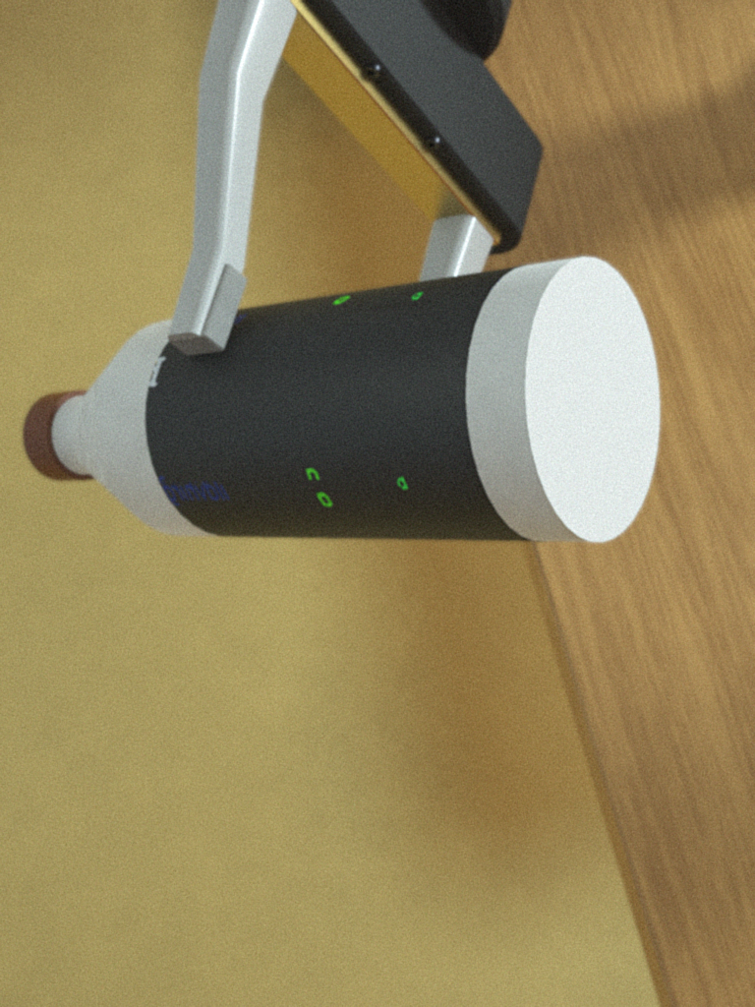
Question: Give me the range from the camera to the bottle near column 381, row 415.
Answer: ~27.3 centimeters.

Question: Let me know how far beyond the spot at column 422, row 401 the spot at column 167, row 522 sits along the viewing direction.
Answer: ~7.7 centimeters.

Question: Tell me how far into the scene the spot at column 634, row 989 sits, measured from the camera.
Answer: ~136.5 centimeters.

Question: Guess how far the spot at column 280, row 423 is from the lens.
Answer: ~29.2 centimeters.

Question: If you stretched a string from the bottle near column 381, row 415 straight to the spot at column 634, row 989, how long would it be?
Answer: ~127.2 centimeters.

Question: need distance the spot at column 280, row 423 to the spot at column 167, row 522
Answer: ~6.7 centimeters.

